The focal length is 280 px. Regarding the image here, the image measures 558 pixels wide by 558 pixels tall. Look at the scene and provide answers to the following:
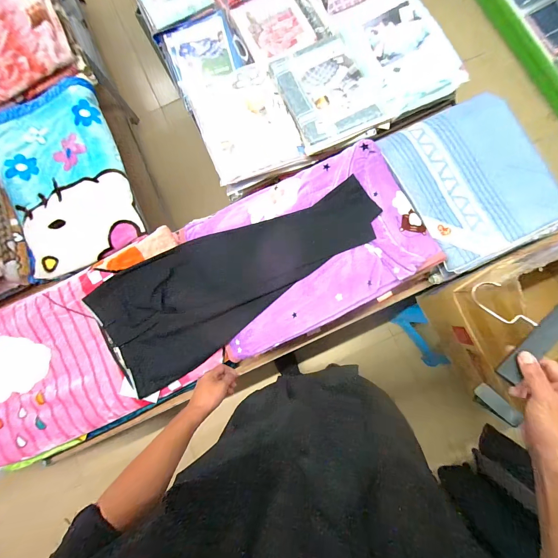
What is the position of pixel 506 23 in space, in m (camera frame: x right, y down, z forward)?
(1.335, -1.494, 1.658)

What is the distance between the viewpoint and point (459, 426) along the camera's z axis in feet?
4.603

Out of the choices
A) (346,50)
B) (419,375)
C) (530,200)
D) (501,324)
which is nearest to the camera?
(501,324)

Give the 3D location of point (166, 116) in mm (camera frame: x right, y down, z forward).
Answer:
(-700, -1004, 1768)

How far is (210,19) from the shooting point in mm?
1198

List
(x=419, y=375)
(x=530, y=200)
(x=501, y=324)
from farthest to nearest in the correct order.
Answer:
(x=419, y=375), (x=530, y=200), (x=501, y=324)

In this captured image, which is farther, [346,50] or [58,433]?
[346,50]

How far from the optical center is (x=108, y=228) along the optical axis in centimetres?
109.6

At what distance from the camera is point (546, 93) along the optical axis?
1.572 m

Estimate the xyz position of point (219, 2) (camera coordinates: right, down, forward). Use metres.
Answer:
(-0.251, -1.173, 1.219)

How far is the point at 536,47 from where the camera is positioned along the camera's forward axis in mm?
1555

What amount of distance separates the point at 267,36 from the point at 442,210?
101.1 centimetres

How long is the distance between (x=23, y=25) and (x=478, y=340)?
6.368 feet

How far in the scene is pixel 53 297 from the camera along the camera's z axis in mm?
993

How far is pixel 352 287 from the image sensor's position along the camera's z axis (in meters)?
0.859

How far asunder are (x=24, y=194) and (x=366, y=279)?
132.7 cm

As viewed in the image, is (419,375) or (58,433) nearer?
(58,433)

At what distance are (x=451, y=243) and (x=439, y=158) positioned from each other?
291 millimetres

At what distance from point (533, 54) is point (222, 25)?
174.5cm

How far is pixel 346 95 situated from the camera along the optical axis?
3.304 ft

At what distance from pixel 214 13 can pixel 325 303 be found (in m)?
1.308

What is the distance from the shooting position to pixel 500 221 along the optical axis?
89.1 centimetres

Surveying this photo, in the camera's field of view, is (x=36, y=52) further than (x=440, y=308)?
Yes
